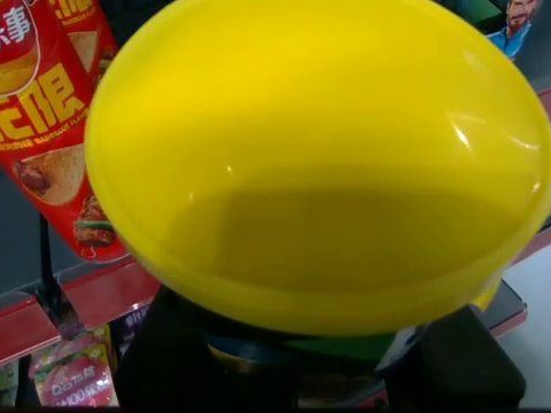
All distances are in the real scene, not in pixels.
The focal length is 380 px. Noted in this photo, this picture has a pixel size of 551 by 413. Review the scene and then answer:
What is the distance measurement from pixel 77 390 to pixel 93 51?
1.701ft

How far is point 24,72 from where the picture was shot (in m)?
0.16

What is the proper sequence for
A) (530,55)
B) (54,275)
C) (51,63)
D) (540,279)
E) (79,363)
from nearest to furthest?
(51,63)
(54,275)
(530,55)
(79,363)
(540,279)

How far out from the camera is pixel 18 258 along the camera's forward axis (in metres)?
0.27

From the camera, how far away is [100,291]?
0.26 m

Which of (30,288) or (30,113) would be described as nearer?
(30,113)

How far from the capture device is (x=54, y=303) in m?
0.26

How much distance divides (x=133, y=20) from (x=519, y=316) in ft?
3.81

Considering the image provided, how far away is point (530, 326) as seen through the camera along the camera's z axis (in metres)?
1.11

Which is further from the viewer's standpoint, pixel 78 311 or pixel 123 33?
pixel 123 33

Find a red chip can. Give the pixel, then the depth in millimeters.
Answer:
(26,103), 165 millimeters

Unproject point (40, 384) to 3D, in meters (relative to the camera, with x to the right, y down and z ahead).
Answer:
(-0.371, 0.282, 0.575)

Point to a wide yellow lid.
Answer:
(325, 149)

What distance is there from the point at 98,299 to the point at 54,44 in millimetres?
169

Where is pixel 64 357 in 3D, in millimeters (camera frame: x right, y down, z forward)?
(-345, 248, 600)

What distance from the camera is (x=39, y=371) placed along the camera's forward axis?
0.59m

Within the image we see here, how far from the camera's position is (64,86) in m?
0.17

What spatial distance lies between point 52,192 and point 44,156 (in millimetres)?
25

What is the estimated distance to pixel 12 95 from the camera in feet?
0.53
